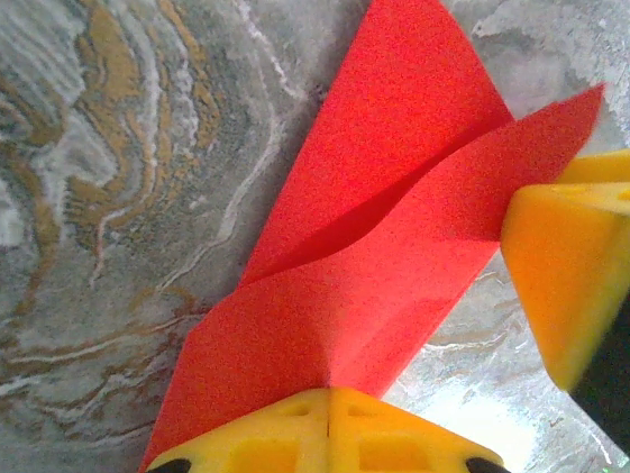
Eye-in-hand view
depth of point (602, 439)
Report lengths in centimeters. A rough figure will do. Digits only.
24
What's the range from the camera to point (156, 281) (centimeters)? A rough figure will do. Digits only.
6
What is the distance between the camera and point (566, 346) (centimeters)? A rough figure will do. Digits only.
7
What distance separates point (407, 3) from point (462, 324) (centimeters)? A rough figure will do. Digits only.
8
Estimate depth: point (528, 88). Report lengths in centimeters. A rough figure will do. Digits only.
10
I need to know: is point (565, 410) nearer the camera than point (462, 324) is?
Nope
